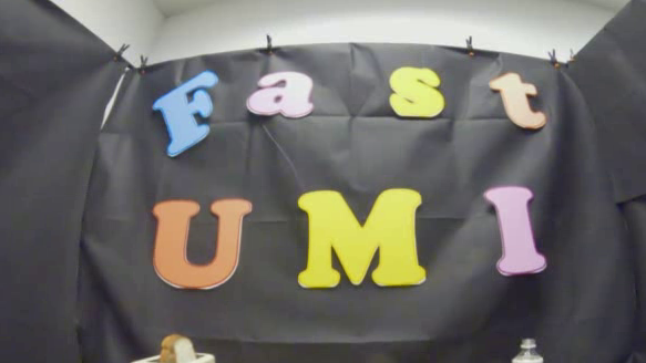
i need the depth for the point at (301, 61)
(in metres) I'd estimate 1.292 metres.
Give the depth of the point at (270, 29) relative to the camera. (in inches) Depth: 61.8 inches.
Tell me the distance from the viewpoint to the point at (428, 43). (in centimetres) I'd say 136.9 centimetres.
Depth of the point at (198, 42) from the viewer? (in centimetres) Its depth is about 161.2 centimetres.
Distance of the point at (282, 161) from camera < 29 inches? Nope.
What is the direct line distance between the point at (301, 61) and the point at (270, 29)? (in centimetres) Approximately 46.3 centimetres.
